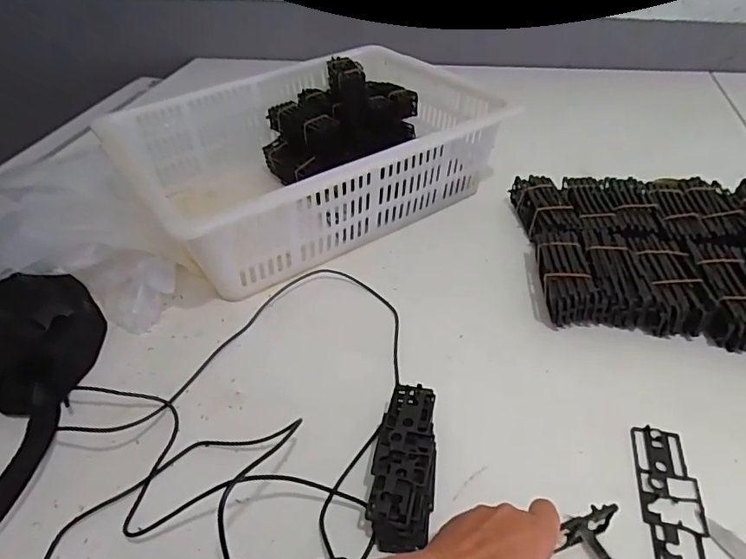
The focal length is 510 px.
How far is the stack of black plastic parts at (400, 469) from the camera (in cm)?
42.4
